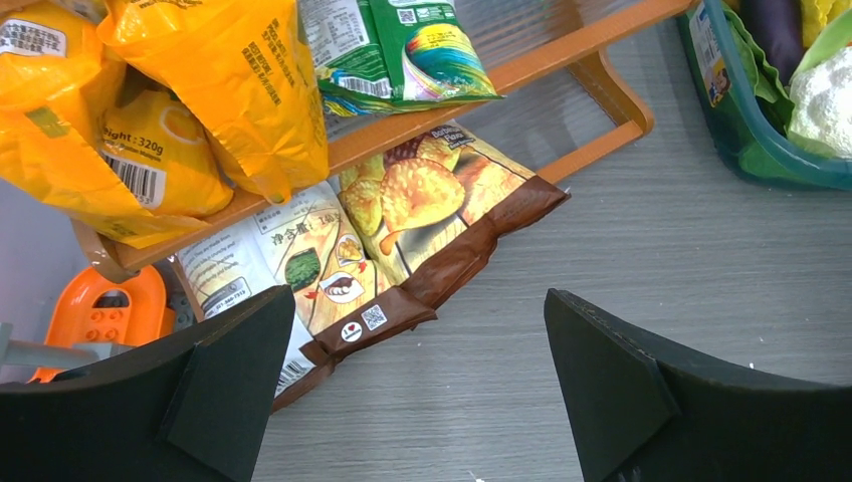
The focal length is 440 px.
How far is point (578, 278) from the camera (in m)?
0.431
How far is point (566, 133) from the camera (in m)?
0.484
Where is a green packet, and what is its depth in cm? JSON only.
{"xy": [402, 51], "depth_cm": 29.1}
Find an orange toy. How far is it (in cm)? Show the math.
Location: (101, 312)
Opposite edges: (56, 307), (166, 305)
Size in pixels = √((166 − 56)² + (307 − 305)²) = 110 px
Actual size ≈ 9.6 cm
Distance from the camera = focal length × actual size / size in pixels = 440 × 9.6 / 110 = 38.4 cm
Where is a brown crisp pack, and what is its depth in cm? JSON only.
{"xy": [402, 231], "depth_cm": 36.3}
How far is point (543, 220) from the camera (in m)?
0.452
